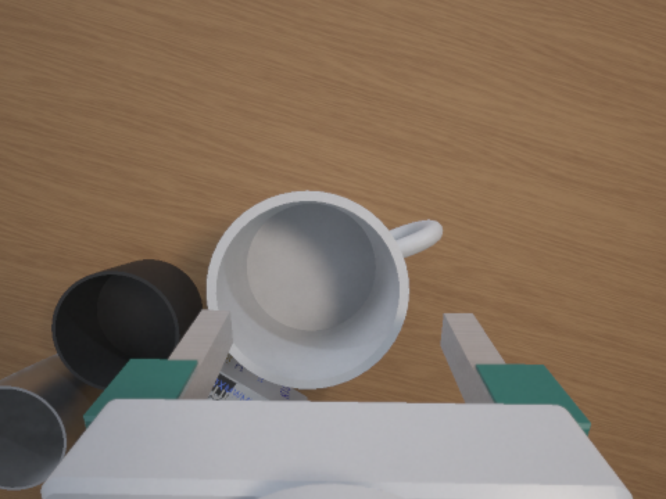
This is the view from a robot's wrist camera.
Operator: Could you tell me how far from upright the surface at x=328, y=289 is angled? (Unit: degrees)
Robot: 90
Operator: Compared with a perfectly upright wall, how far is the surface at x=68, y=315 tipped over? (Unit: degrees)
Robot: 0
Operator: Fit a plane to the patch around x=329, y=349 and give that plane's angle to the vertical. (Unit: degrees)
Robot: 2
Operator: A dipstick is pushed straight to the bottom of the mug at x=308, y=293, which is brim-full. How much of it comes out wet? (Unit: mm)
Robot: 74
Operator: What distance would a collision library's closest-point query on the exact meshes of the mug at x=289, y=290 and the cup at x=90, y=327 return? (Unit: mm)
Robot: 28
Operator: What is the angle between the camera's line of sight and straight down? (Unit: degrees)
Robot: 7
